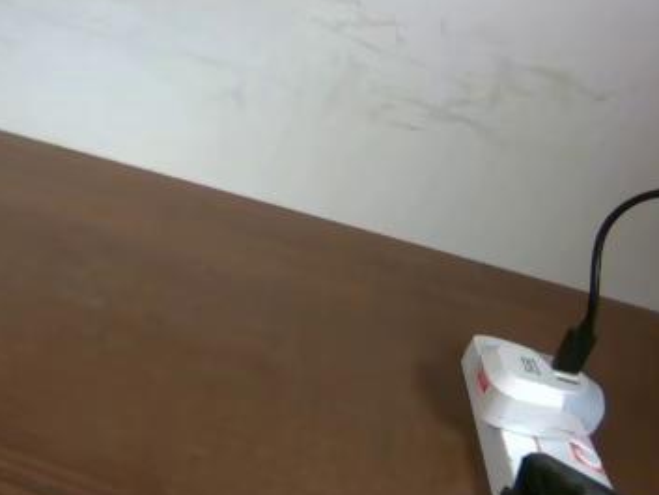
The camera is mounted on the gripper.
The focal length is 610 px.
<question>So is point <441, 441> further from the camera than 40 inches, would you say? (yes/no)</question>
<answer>no</answer>
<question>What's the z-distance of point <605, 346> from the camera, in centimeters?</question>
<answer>57.3 centimeters</answer>
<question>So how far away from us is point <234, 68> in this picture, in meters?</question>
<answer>0.569 meters</answer>
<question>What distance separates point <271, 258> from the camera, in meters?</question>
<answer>0.526 meters</answer>
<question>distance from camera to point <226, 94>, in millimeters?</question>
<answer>580 millimeters</answer>
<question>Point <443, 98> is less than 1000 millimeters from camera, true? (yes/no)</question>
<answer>yes</answer>
